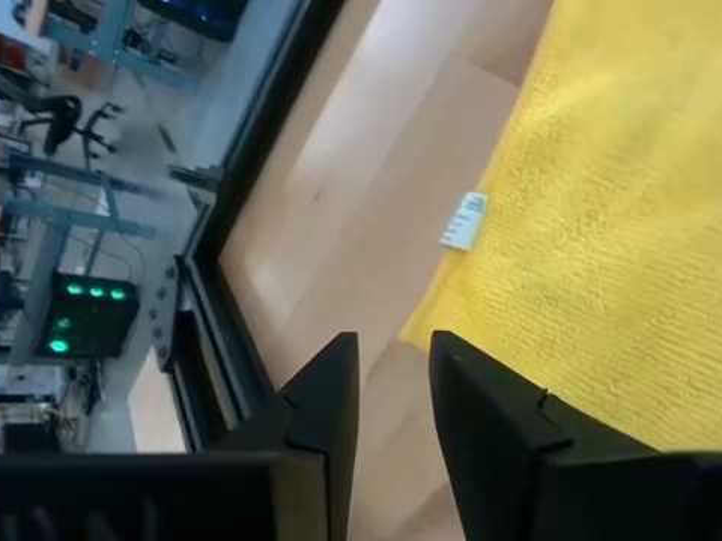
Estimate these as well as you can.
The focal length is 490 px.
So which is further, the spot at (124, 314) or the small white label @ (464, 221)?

The spot at (124, 314).

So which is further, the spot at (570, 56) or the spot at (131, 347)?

The spot at (131, 347).

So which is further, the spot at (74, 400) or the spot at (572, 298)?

The spot at (74, 400).

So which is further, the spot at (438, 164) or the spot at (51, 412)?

The spot at (51, 412).

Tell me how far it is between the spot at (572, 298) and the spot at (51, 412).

14.0 ft.

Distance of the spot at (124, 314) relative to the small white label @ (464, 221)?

10.6 ft.

